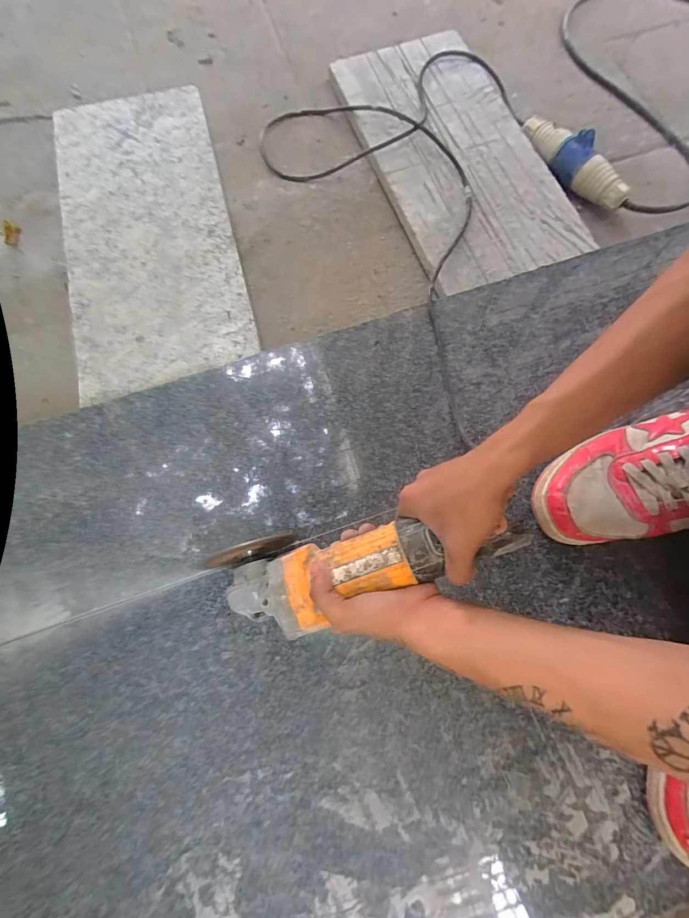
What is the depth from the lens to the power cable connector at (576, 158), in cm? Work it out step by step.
Opposite edges: (541, 119), (608, 211)
Actual size across the view ≈ 17.0 cm
Apparent size = √((608 − 541)² + (211 − 119)²) = 114 px
Focal length ≈ 390 px
Depth = focal length × actual size / apparent size = 390 × 17.0 / 114 = 58.2 cm
